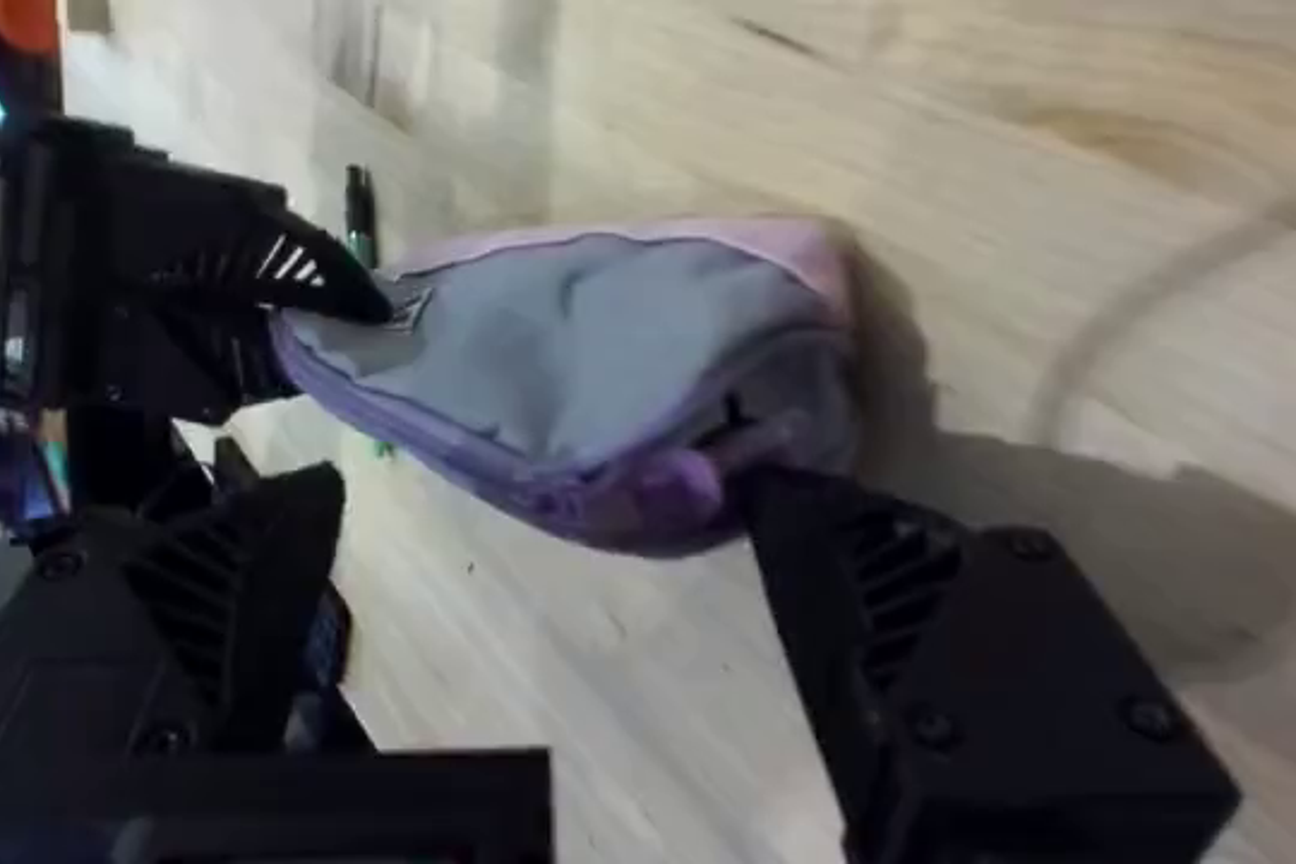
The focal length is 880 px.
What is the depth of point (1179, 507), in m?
0.186
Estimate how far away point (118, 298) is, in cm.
30.5
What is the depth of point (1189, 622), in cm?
18.8
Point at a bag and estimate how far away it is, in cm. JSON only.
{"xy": [606, 363], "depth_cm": 21.6}
